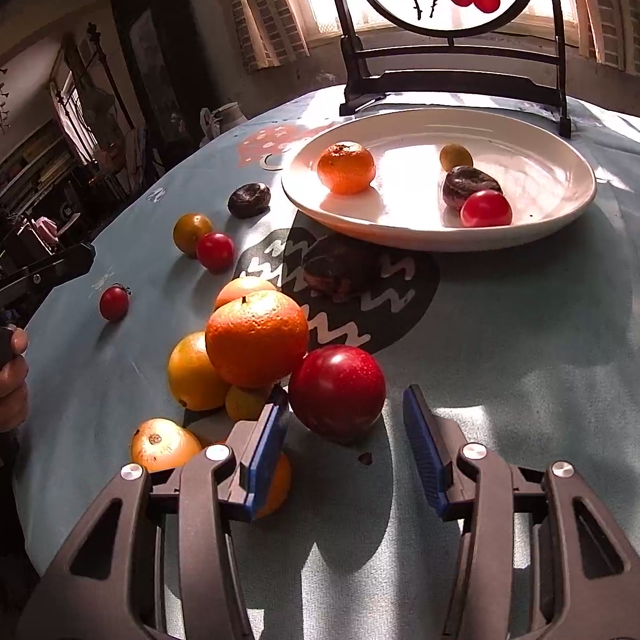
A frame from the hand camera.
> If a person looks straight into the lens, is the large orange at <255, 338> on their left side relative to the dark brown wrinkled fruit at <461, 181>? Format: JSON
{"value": "no"}
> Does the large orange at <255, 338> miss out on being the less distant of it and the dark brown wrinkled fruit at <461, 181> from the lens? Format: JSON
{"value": "no"}
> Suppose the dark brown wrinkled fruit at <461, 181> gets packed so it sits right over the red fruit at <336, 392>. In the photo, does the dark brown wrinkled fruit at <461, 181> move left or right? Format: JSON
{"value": "left"}
